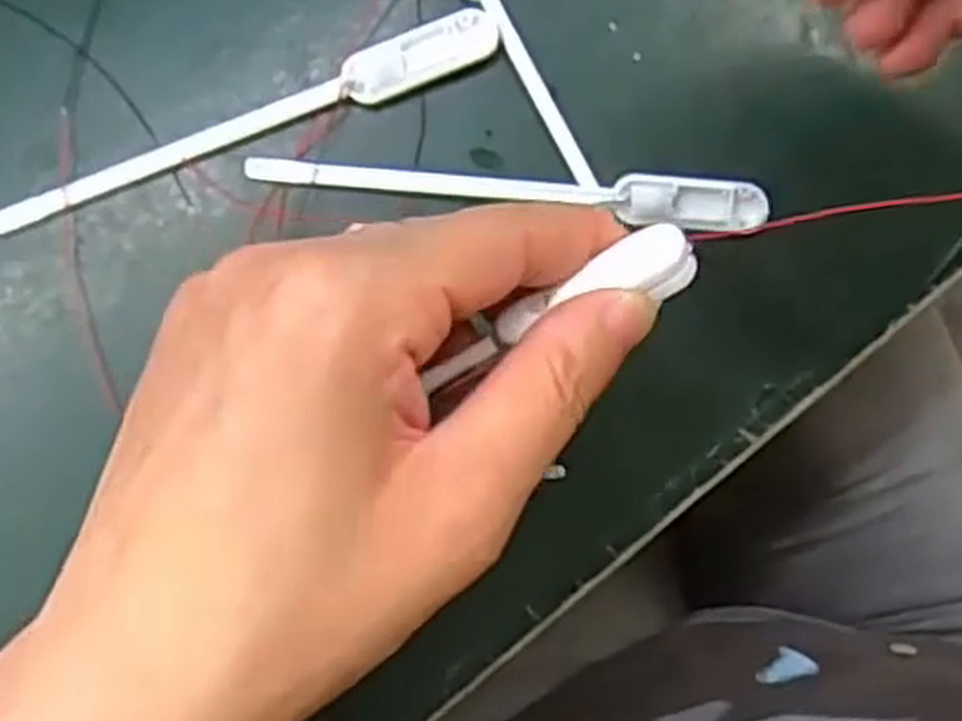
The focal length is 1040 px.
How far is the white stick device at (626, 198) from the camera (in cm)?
29.7
